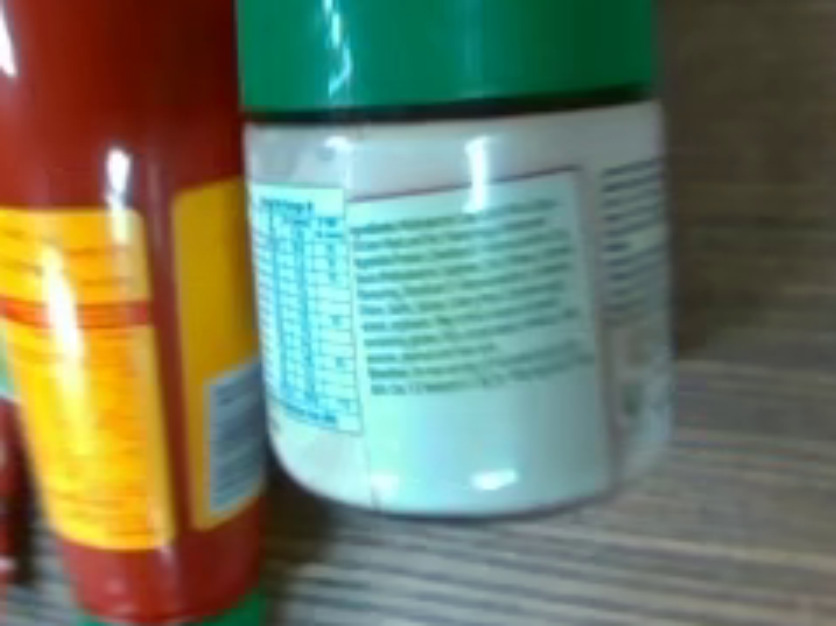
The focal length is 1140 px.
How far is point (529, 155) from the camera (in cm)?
15.6
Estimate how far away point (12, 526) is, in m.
0.294
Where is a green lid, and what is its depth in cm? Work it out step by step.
Position in the image: (477, 19)
Edges: (239, 35), (651, 10)
Size in pixels = √((651 − 239)² + (35 − 10)²) = 413 px
True size ≈ 6.1 cm
Distance = focal length × true size ÷ size in pixels = 1140 × 6.1 ÷ 413 = 16.8 cm
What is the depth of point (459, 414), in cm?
15.9
